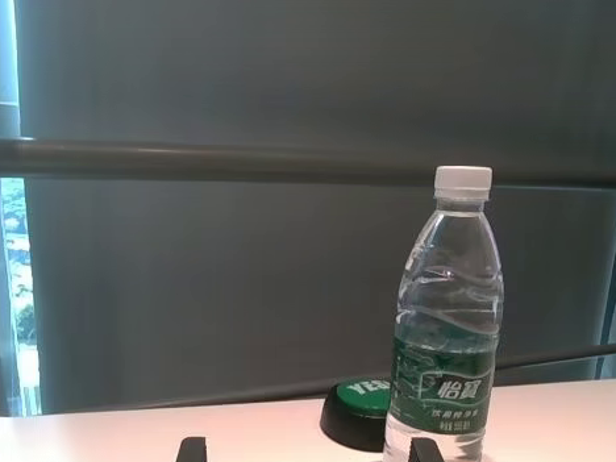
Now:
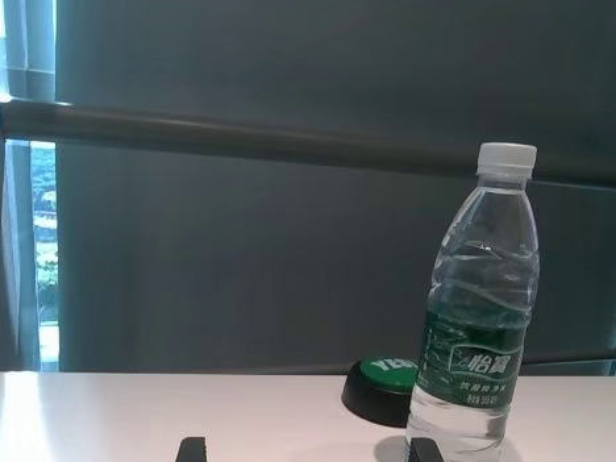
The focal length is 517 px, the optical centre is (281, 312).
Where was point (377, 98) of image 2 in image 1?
[346, 110]
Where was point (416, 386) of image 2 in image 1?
[389, 414]
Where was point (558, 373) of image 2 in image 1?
[545, 372]
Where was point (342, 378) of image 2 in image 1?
[320, 404]
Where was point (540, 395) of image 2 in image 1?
[521, 405]
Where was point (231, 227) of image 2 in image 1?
[207, 247]
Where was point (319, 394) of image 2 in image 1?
[297, 421]
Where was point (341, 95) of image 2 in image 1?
[310, 109]
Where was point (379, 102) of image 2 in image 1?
[349, 114]
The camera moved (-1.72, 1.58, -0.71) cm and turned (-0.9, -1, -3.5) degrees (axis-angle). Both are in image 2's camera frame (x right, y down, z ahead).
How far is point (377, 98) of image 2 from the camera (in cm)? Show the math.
Match in image 1: (346, 110)
Lens distortion: small
Corrected for the turn = (346, 110) rotated by (0.9, 1, 3.5) degrees = (368, 105)
Parallax in x = 368 - 377 = -9 px, too small to triangulate
Depth ≈ 96.5 cm
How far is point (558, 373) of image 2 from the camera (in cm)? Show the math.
Match in image 1: (545, 372)
Lens distortion: small
Corrected for the turn = (545, 372) rotated by (0.9, 1, 3.5) degrees = (552, 381)
Parallax in y = 381 - 373 = 8 px, too small to triangulate
Depth ≈ 115.6 cm
